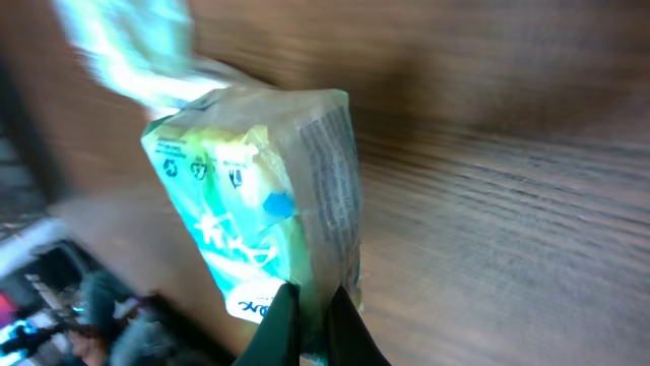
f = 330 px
Looking through the camera, the spot at pixel (325, 17) is about 119 mm away.
Of the spot at pixel (353, 59) and the spot at pixel (226, 337), the one nearer the lens is the spot at pixel (353, 59).
The distance between the lens and the spot at pixel (518, 265) is 117 mm.
The distance of the spot at pixel (645, 130) from the spot at pixel (325, 17) is about 100 mm.
The spot at pixel (63, 110) sits 336 mm from the camera.
The range from the camera to the spot at pixel (645, 130) is 81 mm.
From where the picture was taken, the spot at pixel (570, 100) is about 88 mm away.
